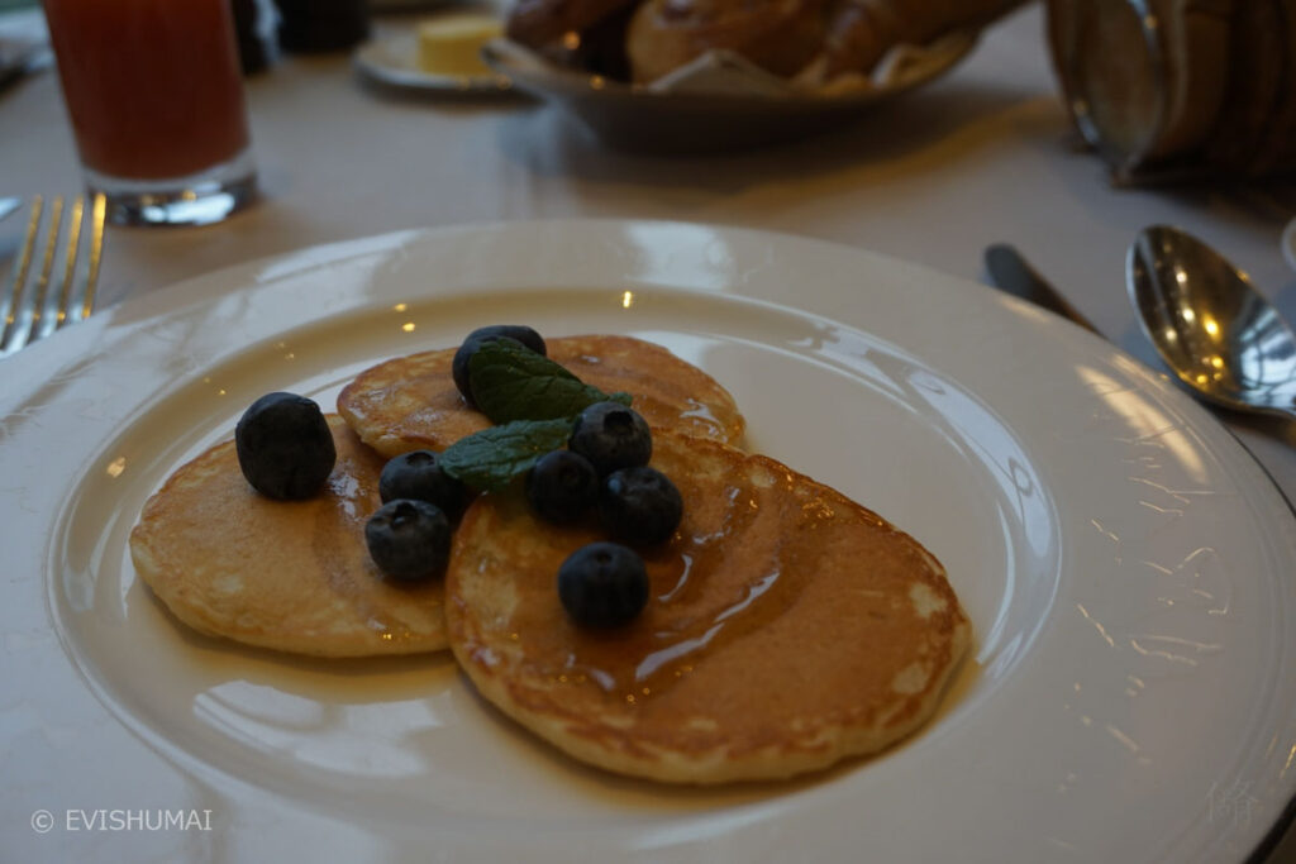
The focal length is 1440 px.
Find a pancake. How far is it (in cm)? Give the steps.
Position in the image: (714, 628)
Edge pixels: (446, 624), (967, 631)
Apparent size = √((967 − 446)² + (631 − 624)²) = 521 px
Real size ≈ 9.5 cm
Distance = focal length × real size ÷ apparent size = 1440 × 9.5 ÷ 521 = 26.3 cm
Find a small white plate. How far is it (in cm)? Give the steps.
Position in the image: (413, 77)
Edge pixels: (356, 53), (522, 96)
Apparent size = √((522 − 356)² + (96 − 53)²) = 171 px
Real size ≈ 6.3 cm
Distance = focal length × real size ÷ apparent size = 1440 × 6.3 ÷ 171 = 53.1 cm
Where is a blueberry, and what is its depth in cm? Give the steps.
Position in the image: (285, 445)
Edge pixels: (266, 394), (305, 497)
Apparent size = √((305 − 266)² + (497 − 394)²) = 110 px
Real size ≈ 2.2 cm
Distance = focal length × real size ÷ apparent size = 1440 × 2.2 ÷ 110 = 28.8 cm
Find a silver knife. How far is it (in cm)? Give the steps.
Position in the image: (1028, 283)
Edge pixels: (985, 252), (1100, 334)
Apparent size = √((1100 − 985)² + (334 − 252)²) = 141 px
Real size ≈ 3.7 cm
Distance = focal length × real size ÷ apparent size = 1440 × 3.7 ÷ 141 = 37.8 cm
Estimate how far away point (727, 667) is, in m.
0.258
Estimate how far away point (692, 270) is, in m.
0.360
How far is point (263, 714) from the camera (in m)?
0.259
